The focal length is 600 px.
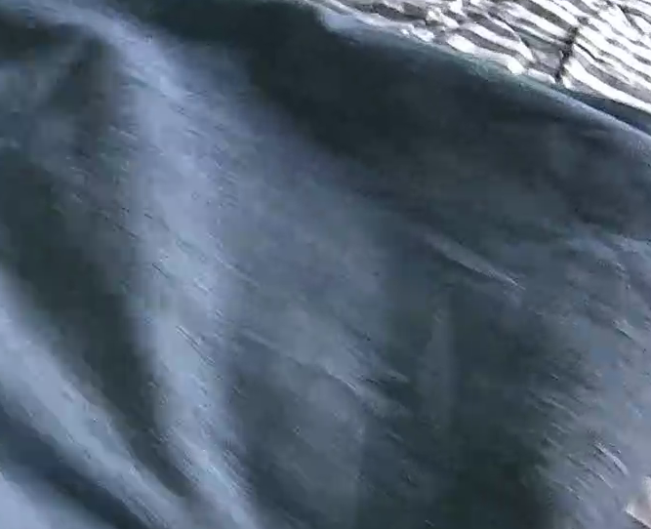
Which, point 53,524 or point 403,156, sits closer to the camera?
point 53,524

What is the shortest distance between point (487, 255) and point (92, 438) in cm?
10.8

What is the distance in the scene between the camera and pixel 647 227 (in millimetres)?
153

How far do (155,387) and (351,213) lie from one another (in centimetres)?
7.2

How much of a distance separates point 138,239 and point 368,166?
6.9 cm

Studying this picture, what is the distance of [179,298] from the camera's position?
0.146 metres

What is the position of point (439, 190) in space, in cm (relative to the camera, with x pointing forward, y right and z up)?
(16.8, 3.2, 2.1)

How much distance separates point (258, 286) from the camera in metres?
0.153

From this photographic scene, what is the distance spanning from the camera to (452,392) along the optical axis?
0.134 metres

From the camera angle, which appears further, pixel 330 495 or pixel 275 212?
pixel 275 212

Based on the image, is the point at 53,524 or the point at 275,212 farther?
the point at 275,212

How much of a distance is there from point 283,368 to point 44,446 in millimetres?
59

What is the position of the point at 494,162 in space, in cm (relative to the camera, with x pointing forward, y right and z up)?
(16.9, 4.9, 3.1)

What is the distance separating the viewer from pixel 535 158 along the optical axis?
167 millimetres

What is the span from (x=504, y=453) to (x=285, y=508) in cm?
4.9

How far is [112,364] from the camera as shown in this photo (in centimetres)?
13.7

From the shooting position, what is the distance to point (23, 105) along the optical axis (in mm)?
199

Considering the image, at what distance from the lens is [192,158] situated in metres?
0.177

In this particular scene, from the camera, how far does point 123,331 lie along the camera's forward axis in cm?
14.0

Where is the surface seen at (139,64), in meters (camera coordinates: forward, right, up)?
(0.198, -0.062, 0.073)
